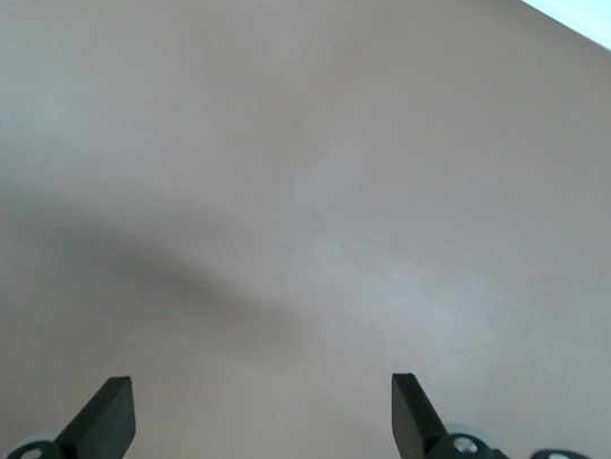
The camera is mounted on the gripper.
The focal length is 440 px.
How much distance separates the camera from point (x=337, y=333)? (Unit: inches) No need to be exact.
It's about 13 inches away.
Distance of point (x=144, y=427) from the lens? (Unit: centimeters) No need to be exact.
I'd estimate 31 centimeters.
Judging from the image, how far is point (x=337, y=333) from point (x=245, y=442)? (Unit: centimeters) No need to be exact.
Estimated: 10 centimeters.
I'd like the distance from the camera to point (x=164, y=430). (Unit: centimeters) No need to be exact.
It's 31 centimeters away.
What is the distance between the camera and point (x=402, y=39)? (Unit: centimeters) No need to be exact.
Maybe 35 centimeters.
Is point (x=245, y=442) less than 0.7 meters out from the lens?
yes
